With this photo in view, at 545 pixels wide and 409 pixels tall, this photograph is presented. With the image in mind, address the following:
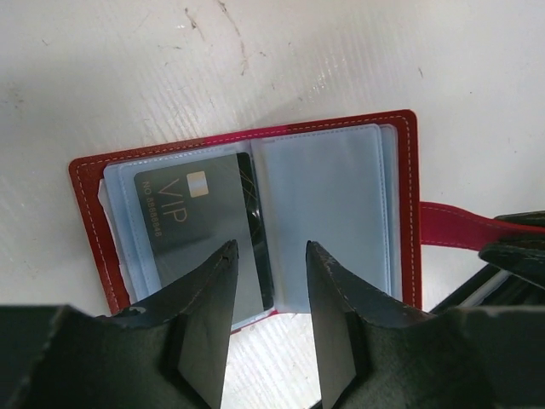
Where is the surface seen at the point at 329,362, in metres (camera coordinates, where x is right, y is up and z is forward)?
(0.014, -0.040, 0.088)

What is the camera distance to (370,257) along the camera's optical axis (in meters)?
0.16

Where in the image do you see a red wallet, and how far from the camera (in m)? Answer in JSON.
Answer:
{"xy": [85, 212], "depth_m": 0.141}

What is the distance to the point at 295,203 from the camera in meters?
0.17

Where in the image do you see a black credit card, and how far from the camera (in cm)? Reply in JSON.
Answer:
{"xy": [197, 223], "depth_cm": 15.5}

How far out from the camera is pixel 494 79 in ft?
0.78

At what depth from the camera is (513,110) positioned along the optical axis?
0.25 m

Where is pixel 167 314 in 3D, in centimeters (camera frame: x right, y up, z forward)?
(-2.3, -2.2, 7.0)

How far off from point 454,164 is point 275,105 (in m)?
0.14

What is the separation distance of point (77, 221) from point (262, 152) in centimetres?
8.7

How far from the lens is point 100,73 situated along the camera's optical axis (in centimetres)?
13.6

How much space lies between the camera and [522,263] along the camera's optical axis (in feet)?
0.42

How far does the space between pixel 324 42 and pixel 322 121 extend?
4.1 centimetres

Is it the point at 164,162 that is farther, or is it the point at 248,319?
the point at 248,319

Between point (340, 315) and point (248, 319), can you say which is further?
point (248, 319)

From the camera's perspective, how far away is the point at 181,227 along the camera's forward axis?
0.15 m

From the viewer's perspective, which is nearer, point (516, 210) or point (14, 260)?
point (14, 260)

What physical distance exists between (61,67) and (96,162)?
3.8cm

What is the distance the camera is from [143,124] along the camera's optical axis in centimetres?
14.6
